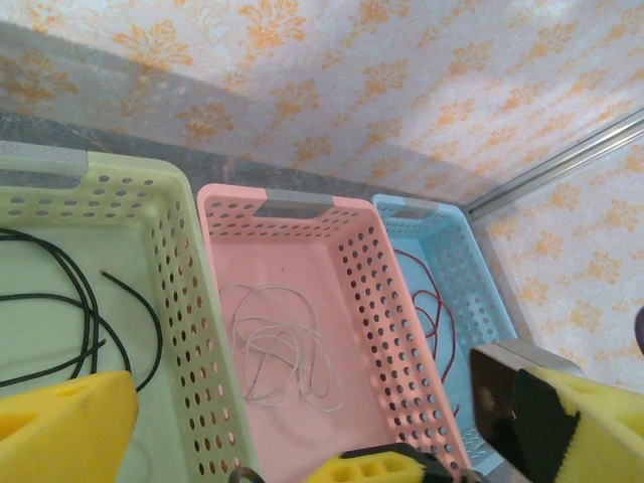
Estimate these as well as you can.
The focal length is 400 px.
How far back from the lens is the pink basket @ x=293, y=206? About 36.2 cm.
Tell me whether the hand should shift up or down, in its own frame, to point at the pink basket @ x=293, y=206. Move down.
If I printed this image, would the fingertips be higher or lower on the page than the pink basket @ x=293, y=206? The fingertips are lower in the image.
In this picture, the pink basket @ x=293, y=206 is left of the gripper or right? Left for the pink basket @ x=293, y=206.
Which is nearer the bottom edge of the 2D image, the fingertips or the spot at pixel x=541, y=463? The spot at pixel x=541, y=463 is closer to the bottom edge than the fingertips.
